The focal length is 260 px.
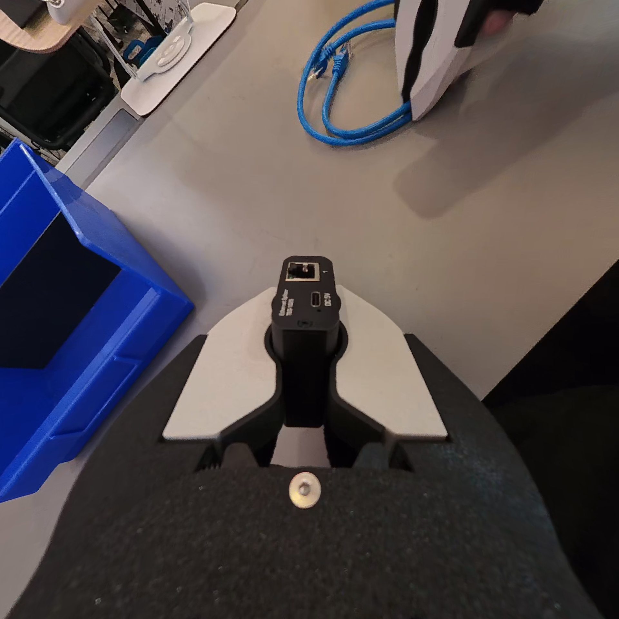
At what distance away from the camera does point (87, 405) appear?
20.3 cm

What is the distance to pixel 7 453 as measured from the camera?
0.715 feet

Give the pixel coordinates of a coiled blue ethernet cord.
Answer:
(326, 110)

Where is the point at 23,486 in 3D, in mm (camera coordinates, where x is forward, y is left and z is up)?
(201, 222, -137)

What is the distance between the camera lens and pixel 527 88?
18.8cm

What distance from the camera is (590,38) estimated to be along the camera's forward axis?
0.594ft

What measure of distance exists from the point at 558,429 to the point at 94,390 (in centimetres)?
29.7

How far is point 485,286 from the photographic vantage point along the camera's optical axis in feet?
0.521

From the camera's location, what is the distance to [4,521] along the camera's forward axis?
25.7cm

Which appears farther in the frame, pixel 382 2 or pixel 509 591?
pixel 382 2

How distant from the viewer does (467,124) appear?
19.7 cm

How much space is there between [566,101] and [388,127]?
11.5 cm

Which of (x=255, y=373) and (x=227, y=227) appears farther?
(x=227, y=227)

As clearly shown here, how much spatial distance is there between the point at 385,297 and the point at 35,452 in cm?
28.1

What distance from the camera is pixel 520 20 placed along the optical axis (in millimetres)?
207

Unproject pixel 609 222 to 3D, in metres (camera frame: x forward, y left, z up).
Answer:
(0.145, -0.167, 0.048)

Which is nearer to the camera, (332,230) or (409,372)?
(409,372)

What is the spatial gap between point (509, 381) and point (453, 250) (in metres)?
0.085

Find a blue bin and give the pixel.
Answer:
(110, 301)

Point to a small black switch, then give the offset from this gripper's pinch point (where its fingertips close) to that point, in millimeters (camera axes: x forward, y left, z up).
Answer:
(306, 291), offset (-49, 0, -3)
